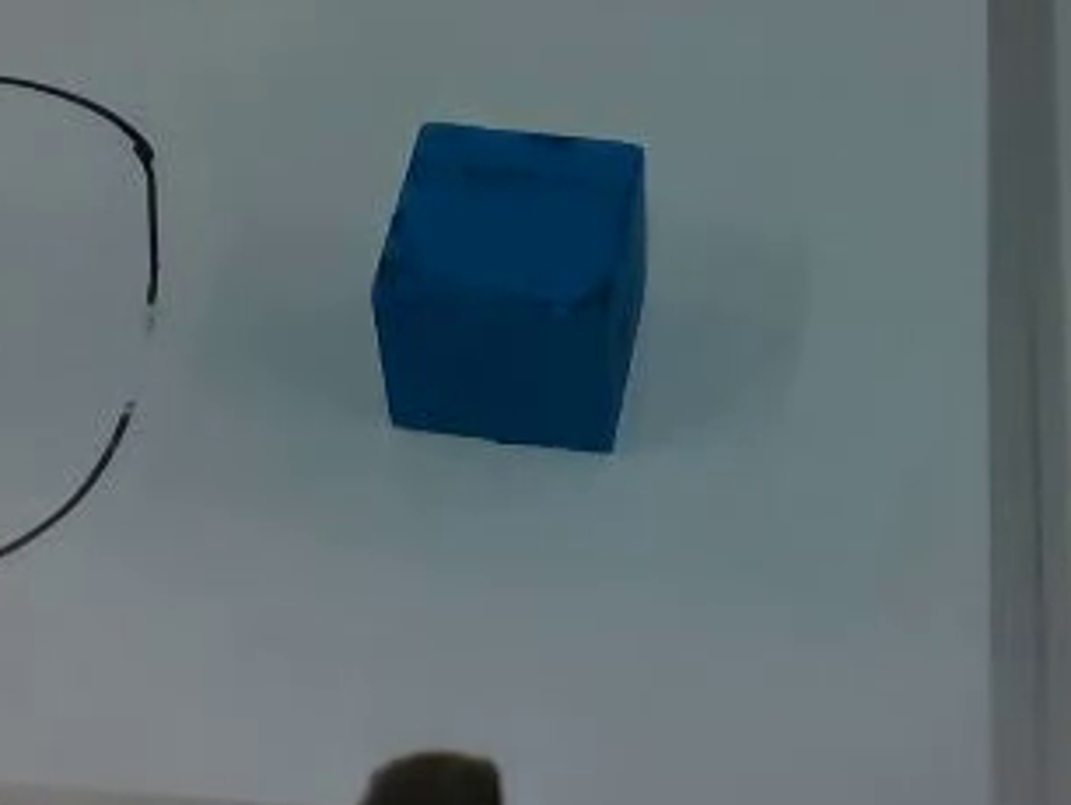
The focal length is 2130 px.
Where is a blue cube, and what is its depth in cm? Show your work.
Location: (509, 288)
Edge pixels: (491, 438), (525, 136)
Span in pixels = sqrt((525 - 491)^2 + (438 - 136)^2) = 304 px
True span ≈ 6.6 cm
Depth = focal length * true span / span in pixels = 2130 * 6.6 / 304 = 46.2 cm
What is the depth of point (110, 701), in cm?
42.9
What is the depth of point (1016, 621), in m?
0.432
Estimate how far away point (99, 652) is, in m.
0.437
